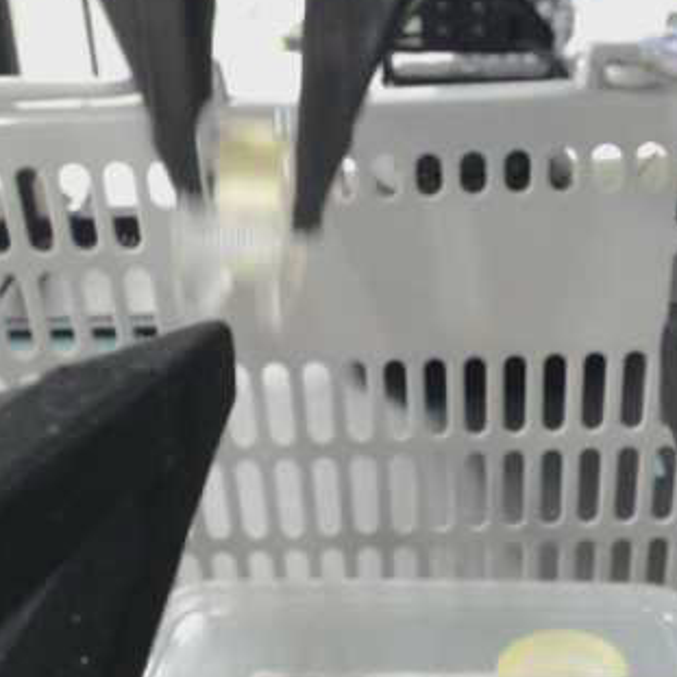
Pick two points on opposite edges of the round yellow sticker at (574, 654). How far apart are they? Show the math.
Real size ~ 3.6 cm
Opposite edges: (499, 657), (620, 653)
Apparent size = sqrt((620 - 499)**2 + (657 - 653)**2) = 121 px
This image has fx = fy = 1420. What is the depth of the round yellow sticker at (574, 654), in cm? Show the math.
Distance = focal length * real size / apparent size = 1420 * 3.6 / 121 = 42.2 cm
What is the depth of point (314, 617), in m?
0.44
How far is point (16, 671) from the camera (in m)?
0.12
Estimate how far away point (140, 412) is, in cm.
12.1
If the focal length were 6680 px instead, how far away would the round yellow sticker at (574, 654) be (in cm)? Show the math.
Distance = focal length * real size / apparent size = 6680 * 3.6 / 121 = 198.7 cm
